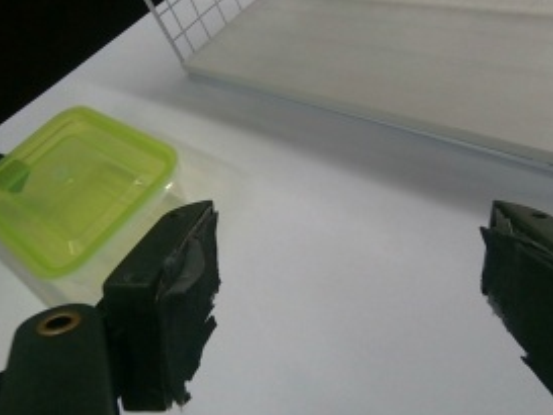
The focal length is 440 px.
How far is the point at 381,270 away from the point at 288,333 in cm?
6.2

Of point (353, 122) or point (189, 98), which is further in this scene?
point (189, 98)

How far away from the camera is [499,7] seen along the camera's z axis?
32.5cm

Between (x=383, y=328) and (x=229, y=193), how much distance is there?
152mm

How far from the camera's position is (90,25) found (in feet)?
3.60

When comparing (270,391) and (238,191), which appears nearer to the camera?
(270,391)

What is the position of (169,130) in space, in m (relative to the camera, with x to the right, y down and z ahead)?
(-0.094, -0.068, 0.398)

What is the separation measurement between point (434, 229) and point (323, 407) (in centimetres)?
11.4

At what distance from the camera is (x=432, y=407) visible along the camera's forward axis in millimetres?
193

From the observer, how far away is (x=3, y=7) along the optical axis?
1.02 m

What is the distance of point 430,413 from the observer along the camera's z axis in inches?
7.54

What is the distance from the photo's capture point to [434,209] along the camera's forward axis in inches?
10.03

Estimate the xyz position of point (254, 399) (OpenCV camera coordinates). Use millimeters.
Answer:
(-11, 97, 224)

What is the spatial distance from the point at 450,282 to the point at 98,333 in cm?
19.8

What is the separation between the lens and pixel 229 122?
37.6cm

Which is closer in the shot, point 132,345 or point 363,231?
point 132,345

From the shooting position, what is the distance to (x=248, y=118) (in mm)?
371
